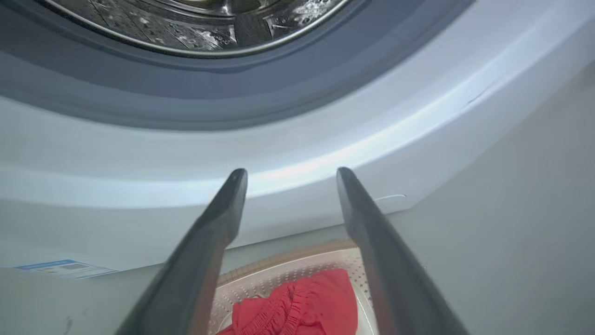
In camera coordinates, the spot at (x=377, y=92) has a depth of one hundred eighty-nine millimetres.
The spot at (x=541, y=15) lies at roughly one hundred forty-five millimetres from the camera.
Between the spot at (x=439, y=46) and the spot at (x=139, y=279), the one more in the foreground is the spot at (x=439, y=46).
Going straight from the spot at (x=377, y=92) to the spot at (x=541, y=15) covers one hundred twenty millimetres.
